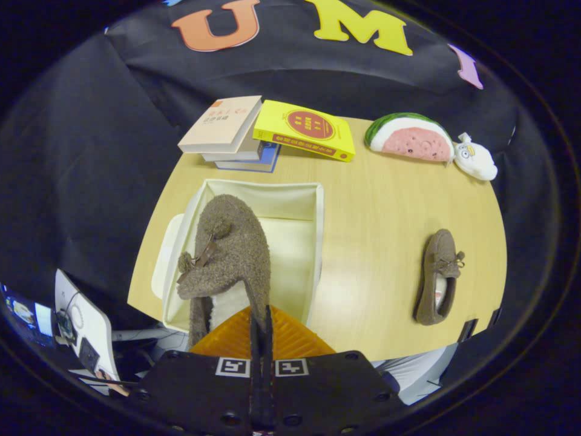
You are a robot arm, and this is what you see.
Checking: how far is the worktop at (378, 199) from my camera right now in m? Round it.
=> 0.44
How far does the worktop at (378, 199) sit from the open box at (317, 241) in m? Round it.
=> 0.29
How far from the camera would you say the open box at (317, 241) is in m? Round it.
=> 0.24
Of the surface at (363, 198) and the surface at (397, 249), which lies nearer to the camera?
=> surface at (397, 249)
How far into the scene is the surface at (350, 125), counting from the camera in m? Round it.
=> 0.57
